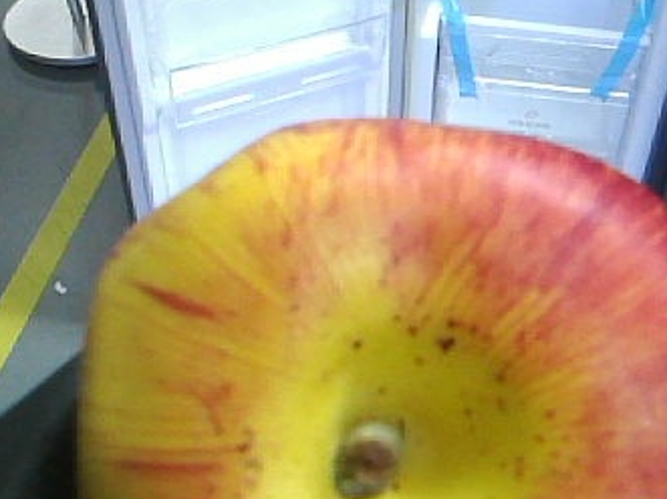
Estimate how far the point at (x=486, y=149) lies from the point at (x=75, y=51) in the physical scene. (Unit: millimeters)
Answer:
1880mm
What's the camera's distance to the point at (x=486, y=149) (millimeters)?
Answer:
97mm
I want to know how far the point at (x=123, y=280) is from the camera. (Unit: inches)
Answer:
3.8in
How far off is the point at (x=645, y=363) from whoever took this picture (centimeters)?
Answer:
8.9cm
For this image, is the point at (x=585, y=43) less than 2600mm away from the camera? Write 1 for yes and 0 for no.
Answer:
1
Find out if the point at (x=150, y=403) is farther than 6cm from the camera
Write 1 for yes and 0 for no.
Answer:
1
